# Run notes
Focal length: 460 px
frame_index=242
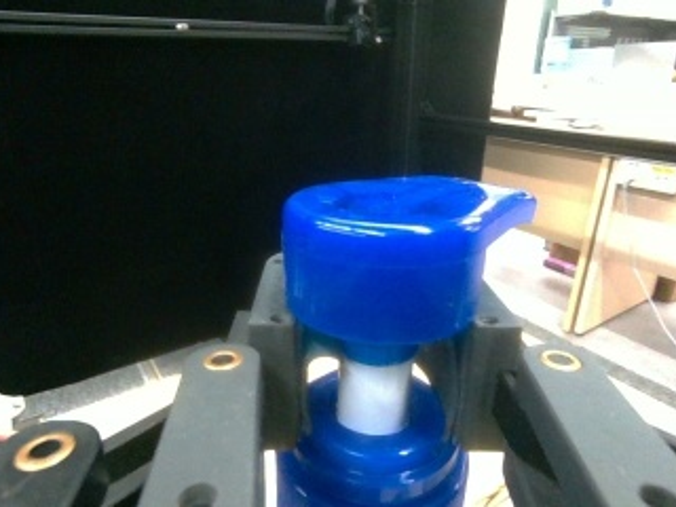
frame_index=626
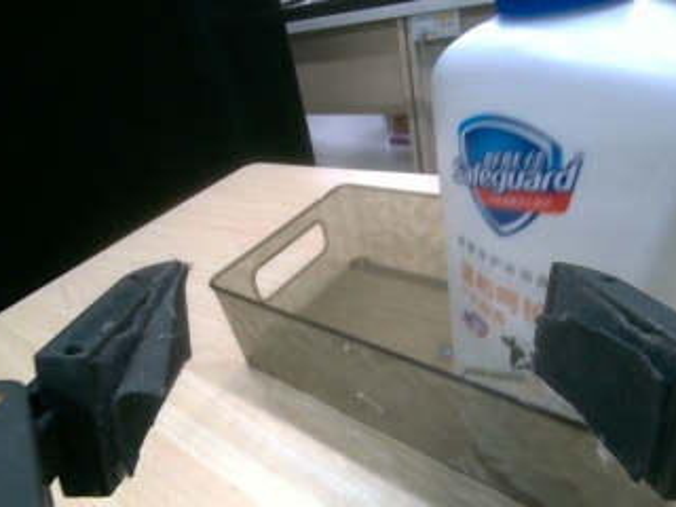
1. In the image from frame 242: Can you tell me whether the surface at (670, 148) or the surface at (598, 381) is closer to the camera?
surface at (598, 381)
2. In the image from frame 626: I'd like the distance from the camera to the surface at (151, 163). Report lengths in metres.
1.39
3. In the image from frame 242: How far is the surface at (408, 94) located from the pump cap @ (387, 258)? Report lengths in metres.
1.39
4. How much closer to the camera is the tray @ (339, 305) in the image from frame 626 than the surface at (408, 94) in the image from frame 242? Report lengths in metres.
0.98
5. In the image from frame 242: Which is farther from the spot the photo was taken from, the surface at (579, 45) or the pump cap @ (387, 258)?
surface at (579, 45)
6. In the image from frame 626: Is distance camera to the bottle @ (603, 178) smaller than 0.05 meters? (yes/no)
No.
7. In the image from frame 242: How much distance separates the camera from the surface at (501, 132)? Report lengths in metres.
1.24
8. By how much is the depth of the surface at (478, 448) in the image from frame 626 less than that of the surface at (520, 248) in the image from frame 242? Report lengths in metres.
2.28
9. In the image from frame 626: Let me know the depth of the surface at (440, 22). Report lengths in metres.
1.47
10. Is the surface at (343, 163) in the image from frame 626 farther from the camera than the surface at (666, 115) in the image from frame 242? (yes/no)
Yes.
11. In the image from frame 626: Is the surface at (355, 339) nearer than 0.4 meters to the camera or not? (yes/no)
Yes.
